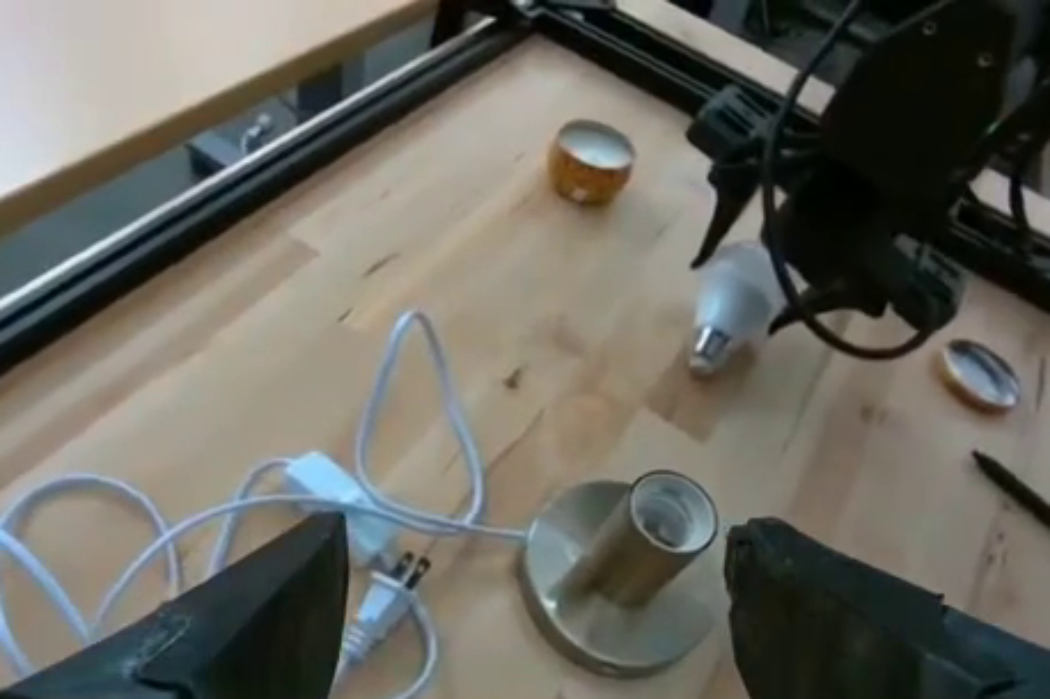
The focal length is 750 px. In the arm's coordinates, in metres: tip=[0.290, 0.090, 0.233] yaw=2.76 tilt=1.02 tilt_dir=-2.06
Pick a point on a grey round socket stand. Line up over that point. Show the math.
Grey round socket stand: pixel (629, 562)
Spot straight below the gripper: below the image
Offset right in the image ≈ 0.091 m
Offset up in the image ≈ 0.098 m
Image right, in the arm's axes = (cos(yaw), sin(yaw)) = (cos(2.76), sin(2.76)) = (-0.928, 0.372)
Image up, in the arm's axes = (-sin(yaw), cos(yaw)) = (-0.372, -0.928)
Move = offset right · image right + offset up · image up = 0.091 · (-0.928, 0.372) + 0.098 · (-0.372, -0.928) = (-0.121, -0.057) m
Goal = tip + move = (0.290, 0.090) + (-0.121, -0.057) = (0.169, 0.033) m
Distance to move = √((-0.121)² + (-0.057)²) = 0.134 m
Lined up before the move (within 0.02 m)? 0.134 ≥ 0.02, so no
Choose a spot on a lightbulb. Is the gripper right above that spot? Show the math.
Lightbulb: pixel (737, 294)
Spot straight below the gripper: below the image
Offset right in the image ≈ 0.192 m
Offset up in the image ≈ 0.299 m
Image right, in the arm's axes = (cos(yaw), sin(yaw)) = (cos(2.76), sin(2.76)) = (-0.928, 0.372)
Image up, in the arm's axes = (-sin(yaw), cos(yaw)) = (-0.372, -0.928)
Move = offset right · image right + offset up · image up = 0.192 · (-0.928, 0.372) + 0.299 · (-0.372, -0.928) = (-0.289, -0.206) m
Goal = tip + move = (0.290, 0.090) + (-0.289, -0.206) = (0.001, -0.116) m
Distance to move = √((-0.289)² + (-0.206)²) = 0.355 m
Lined up (within 0.02 m)? 0.355 ≥ 0.02, so no
